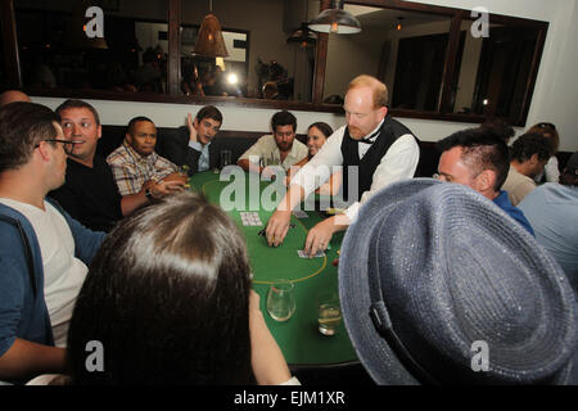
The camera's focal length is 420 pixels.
How far off is the drinking glass at (x=281, y=301) from whoever took this picture? -> Depth: 112.0cm.
From the camera, how far is the green felt poker table? -> Roughly 141.6cm.
Estimate the camera's range to the woman with dark hair at (x=174, y=303). -> It's 58.0cm away.
